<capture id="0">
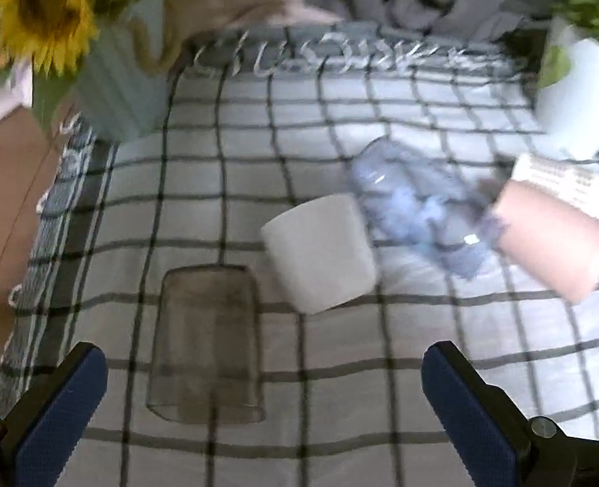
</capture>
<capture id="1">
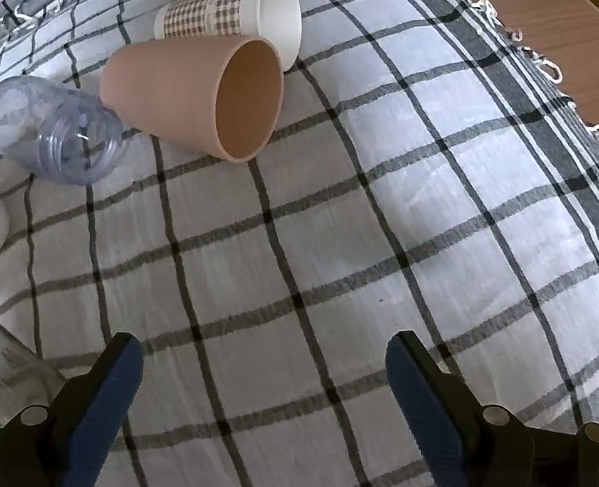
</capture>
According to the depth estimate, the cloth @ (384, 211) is 212mm from the camera.
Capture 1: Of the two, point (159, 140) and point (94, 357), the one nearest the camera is point (94, 357).
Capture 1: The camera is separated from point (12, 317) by 215mm.
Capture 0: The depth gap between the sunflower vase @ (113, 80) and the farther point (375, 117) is 95mm.
